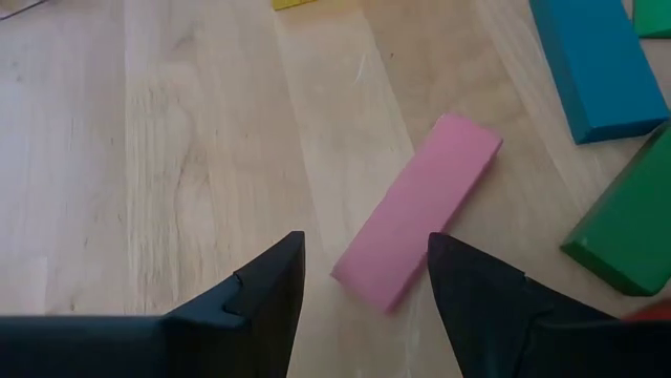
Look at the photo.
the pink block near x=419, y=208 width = 24mm.
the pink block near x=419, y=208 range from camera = 120mm.
